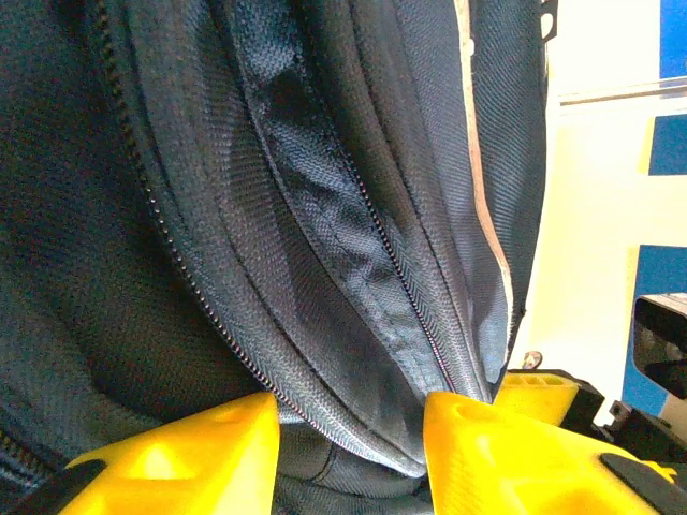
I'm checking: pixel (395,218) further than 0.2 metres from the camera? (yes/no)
No.
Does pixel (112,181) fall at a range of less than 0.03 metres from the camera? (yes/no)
No.
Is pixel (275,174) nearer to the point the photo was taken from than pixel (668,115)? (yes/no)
Yes.
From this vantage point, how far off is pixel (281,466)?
0.103 metres.
